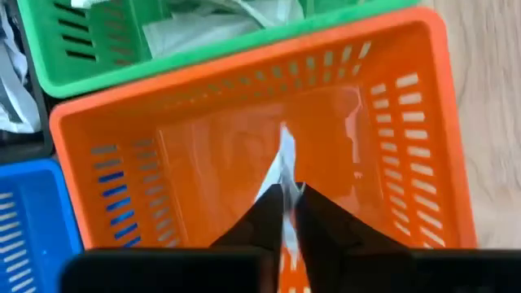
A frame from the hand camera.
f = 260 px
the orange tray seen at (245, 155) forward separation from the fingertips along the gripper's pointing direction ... 47 millimeters
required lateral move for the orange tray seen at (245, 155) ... Left
